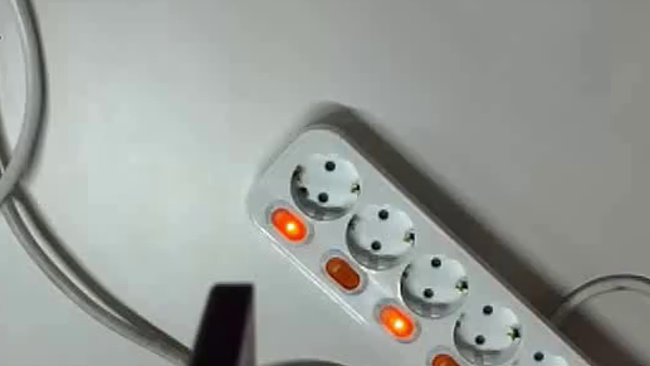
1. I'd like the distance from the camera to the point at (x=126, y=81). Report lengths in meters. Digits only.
0.543
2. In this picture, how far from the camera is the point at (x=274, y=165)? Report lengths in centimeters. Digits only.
52.0
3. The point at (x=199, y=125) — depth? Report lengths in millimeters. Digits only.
548
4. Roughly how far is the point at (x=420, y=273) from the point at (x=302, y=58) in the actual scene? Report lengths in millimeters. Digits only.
143
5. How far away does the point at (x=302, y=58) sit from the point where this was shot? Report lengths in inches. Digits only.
21.2
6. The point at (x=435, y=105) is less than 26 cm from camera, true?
no
